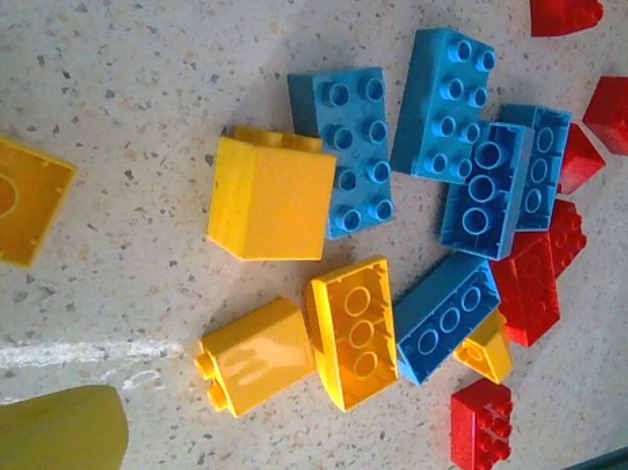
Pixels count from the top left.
[request] To swap the orange-yellow brick seen at (483, 352) and the orange-yellow lego seen at (4, 190), which way should someone at the camera slide the orange-yellow lego seen at (4, 190), left or right?
[reply] right
[request] Suppose each object is pasted where the other one was. Is the orange-yellow brick seen at (483, 352) now to the right or left of the orange-yellow lego seen at (4, 190)?
[reply] left
[request] Would a camera move just long enough to touch the orange-yellow brick seen at (483, 352) be too short to touch the orange-yellow lego seen at (4, 190)?
[reply] no
